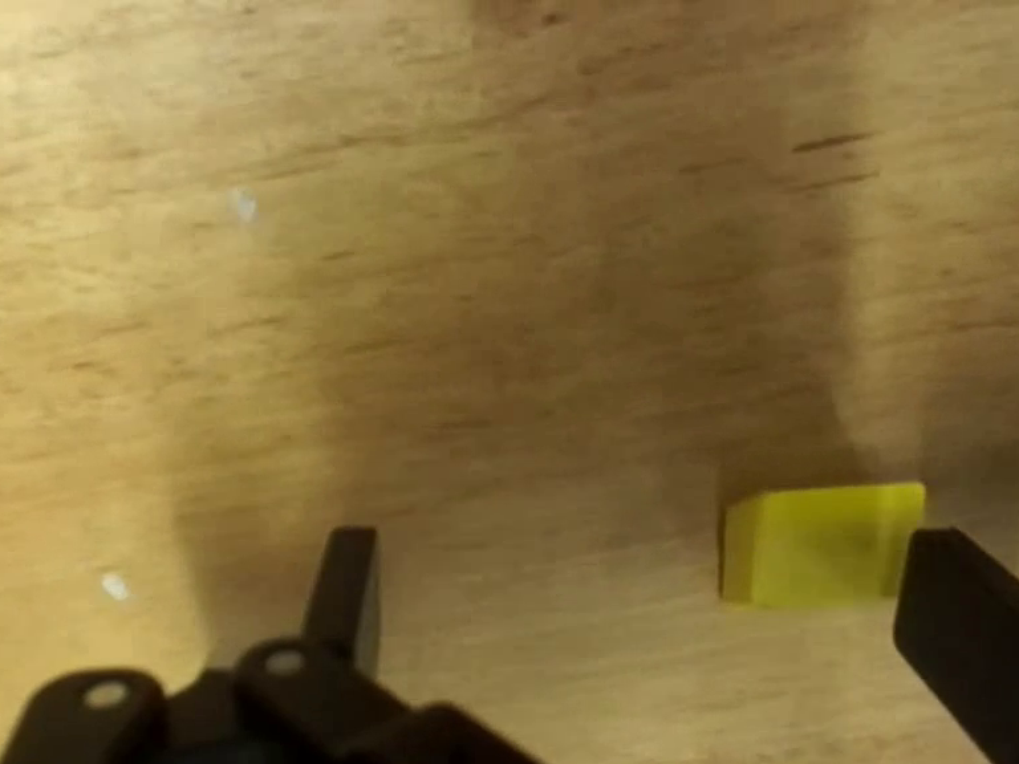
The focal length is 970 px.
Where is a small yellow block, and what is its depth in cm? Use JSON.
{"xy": [816, 541], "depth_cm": 15.8}
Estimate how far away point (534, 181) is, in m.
0.153
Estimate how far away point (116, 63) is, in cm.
14.4
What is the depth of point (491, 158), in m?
0.152
